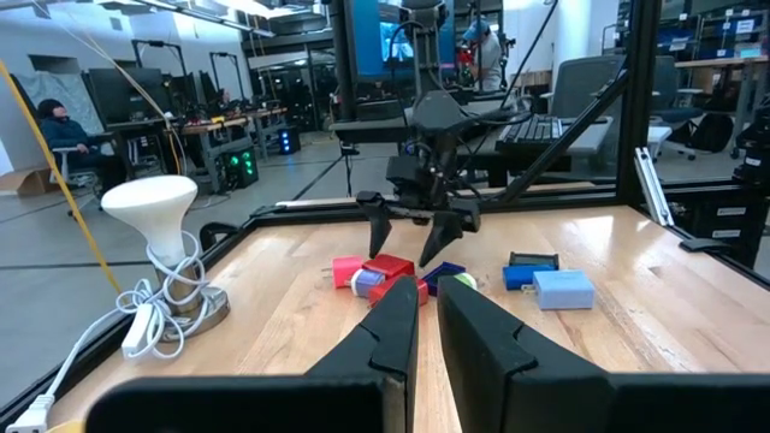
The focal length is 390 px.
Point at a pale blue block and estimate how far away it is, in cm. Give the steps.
Location: (562, 286)
Edges: (535, 289), (593, 289)
Size in the image = 593 − 535 = 58 px
Actual size ≈ 5.8 cm
Distance = focal length × actual size / size in the image = 390 × 5.8 / 58 = 39.0 cm
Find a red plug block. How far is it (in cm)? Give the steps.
Location: (389, 265)
Edges: (367, 261), (414, 273)
Size in the image = √((414 − 367)² + (273 − 261)²) = 49 px
Actual size ≈ 6.3 cm
Distance = focal length × actual size / size in the image = 390 × 6.3 / 49 = 50.1 cm
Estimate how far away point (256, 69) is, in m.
5.179
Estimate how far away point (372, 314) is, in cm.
8.0
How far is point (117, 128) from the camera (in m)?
3.676
